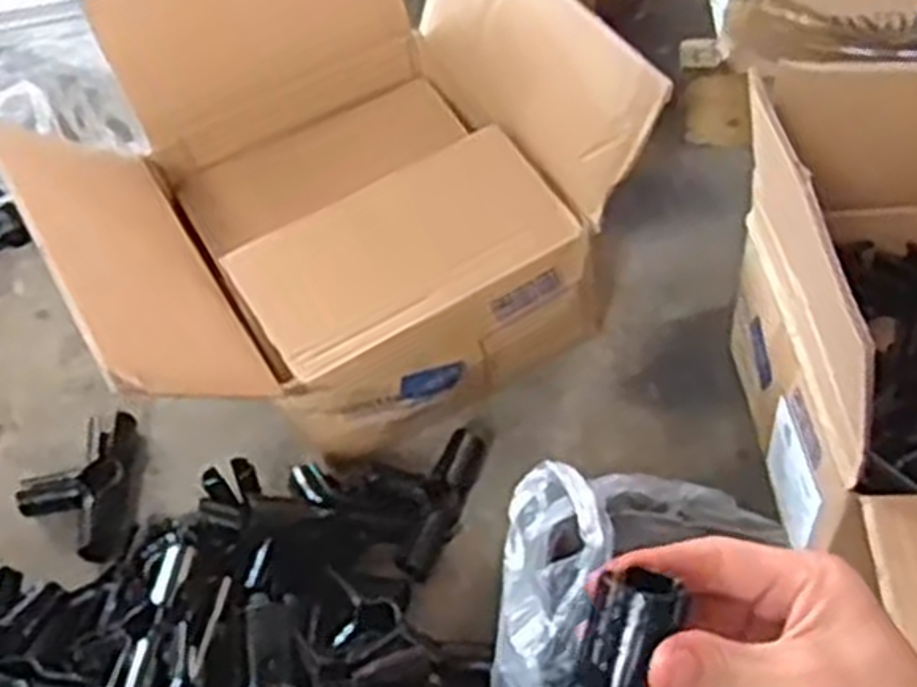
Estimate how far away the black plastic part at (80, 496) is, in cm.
96.2
